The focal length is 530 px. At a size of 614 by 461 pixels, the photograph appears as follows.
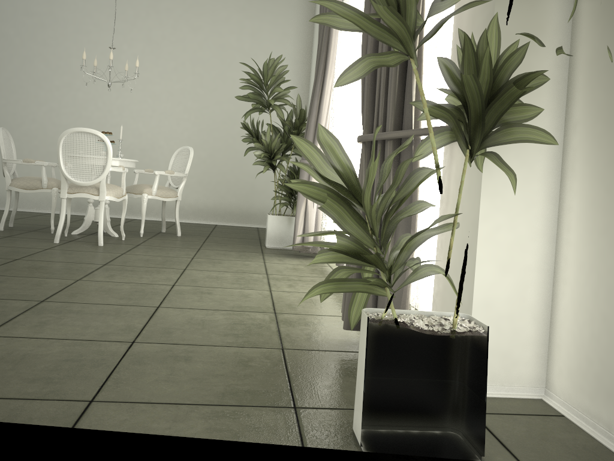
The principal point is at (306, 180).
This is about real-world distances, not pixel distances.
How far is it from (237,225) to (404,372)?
6.72 metres

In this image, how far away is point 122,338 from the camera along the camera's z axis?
2.21m

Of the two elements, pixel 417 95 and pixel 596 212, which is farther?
pixel 417 95

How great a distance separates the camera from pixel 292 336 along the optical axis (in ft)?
8.01

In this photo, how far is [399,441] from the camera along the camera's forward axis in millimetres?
1491

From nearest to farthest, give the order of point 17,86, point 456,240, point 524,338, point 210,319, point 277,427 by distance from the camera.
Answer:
point 277,427 → point 524,338 → point 456,240 → point 210,319 → point 17,86

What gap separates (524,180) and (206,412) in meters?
1.34

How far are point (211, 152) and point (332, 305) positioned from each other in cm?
536

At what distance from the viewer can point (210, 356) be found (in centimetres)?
207

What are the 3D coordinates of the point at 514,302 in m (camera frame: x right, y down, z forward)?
(0.75, 0.44, 1.92)

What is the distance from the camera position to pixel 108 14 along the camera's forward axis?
795 centimetres

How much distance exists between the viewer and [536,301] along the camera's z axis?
1931 millimetres

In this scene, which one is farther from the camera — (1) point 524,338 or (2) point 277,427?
(1) point 524,338

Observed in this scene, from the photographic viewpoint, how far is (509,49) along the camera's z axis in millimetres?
1697

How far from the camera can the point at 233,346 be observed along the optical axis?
7.30 ft

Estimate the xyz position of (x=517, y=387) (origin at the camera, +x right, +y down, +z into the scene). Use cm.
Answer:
(76, 75, 192)

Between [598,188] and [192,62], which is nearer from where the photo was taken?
[598,188]

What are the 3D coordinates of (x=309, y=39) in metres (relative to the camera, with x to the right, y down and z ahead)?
(0.03, -2.21, 8.29)

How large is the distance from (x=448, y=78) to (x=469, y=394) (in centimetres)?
94

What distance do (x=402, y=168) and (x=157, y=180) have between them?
466 centimetres

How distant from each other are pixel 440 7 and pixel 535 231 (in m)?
0.87

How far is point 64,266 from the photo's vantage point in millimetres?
3710

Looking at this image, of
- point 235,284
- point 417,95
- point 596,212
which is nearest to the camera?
point 596,212
